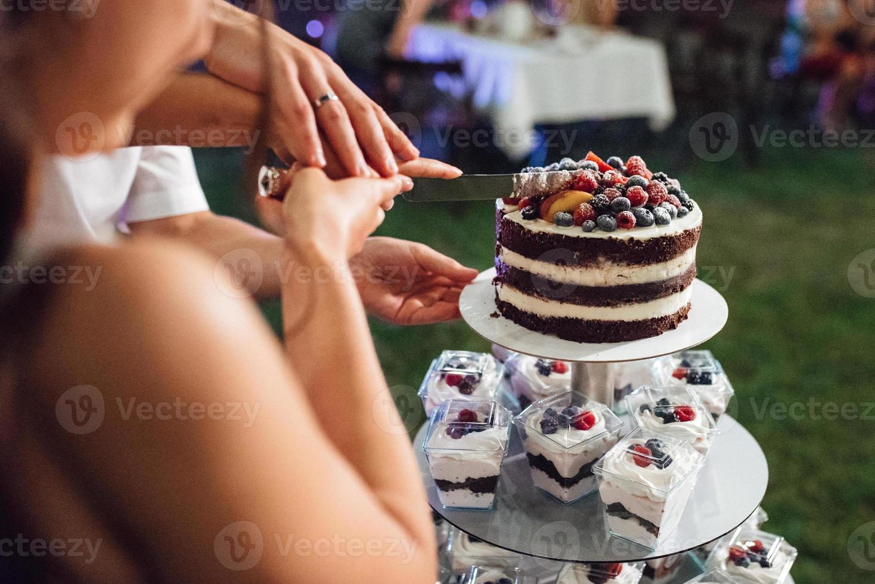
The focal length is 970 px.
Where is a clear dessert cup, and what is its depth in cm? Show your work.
Pixel: (647, 485)
Edges: (628, 539), (664, 434)
Apparent span = sqrt((664 - 628)**2 + (539 - 434)**2) = 111 px
Actual span ~ 10.1 cm
Distance from the camera = focal length * actual span / apparent span = 970 * 10.1 / 111 = 88.3 cm
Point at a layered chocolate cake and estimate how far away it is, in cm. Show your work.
Pixel: (596, 250)
Edges: (496, 254), (695, 245)
Apparent span = sqrt((695 - 496)**2 + (254 - 245)**2) = 199 px
Actual span ~ 19.8 cm
Distance from the camera = focal length * actual span / apparent span = 970 * 19.8 / 199 = 96.5 cm
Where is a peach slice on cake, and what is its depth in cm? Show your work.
Pixel: (562, 203)
Edges: (538, 213), (590, 193)
Apparent span = sqrt((590 - 538)**2 + (213 - 193)**2) = 56 px
Actual span ~ 5.4 cm
Distance from the camera = focal length * actual span / apparent span = 970 * 5.4 / 56 = 93.5 cm
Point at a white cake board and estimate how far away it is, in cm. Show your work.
Pixel: (590, 351)
Edges: (469, 325), (718, 331)
Apparent span = sqrt((718 - 469)**2 + (331 - 325)**2) = 249 px
Actual span ~ 24.3 cm
Distance from the camera = focal length * actual span / apparent span = 970 * 24.3 / 249 = 94.7 cm
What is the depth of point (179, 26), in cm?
55.9
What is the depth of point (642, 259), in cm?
94.4
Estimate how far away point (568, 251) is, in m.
0.940
